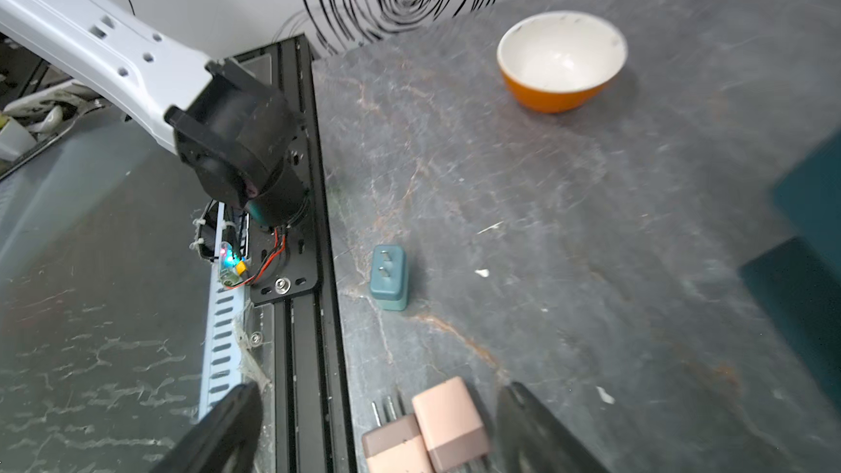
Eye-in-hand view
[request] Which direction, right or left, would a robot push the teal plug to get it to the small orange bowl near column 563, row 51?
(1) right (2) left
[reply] 1
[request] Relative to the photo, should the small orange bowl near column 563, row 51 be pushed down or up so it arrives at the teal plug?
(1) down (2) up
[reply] 1
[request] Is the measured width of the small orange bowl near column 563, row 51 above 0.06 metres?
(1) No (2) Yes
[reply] 2
